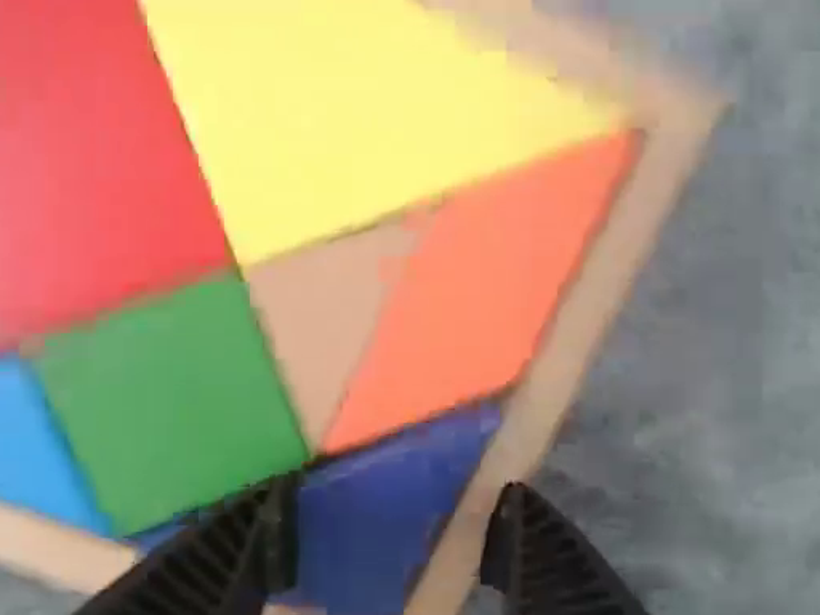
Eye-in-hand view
Which way, leftward or rightward in the camera's view, must the yellow triangle be slid to knock into the green square?
leftward
If the green square tows the yellow triangle behind it, which way is the pair heading in the image, right or left?
left
